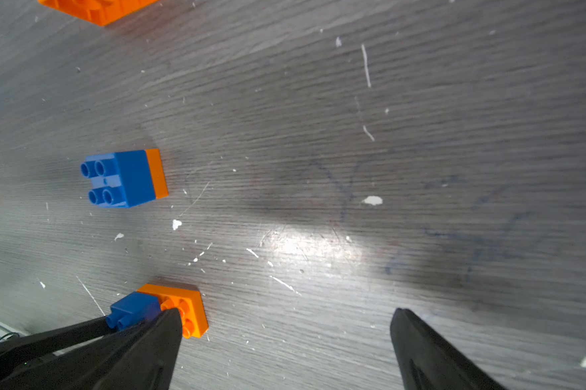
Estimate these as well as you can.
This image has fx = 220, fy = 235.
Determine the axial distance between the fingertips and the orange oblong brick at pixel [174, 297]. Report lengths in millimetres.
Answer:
around 55 mm
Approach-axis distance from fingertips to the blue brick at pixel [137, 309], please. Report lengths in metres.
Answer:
around 0.046 m
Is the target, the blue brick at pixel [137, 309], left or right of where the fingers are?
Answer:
left
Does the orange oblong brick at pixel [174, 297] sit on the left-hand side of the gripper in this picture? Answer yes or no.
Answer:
yes
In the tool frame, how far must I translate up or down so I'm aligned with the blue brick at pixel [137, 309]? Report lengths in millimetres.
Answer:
down: 56 mm
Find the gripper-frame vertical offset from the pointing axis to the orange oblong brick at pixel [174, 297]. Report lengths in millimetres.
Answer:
down: 55 mm
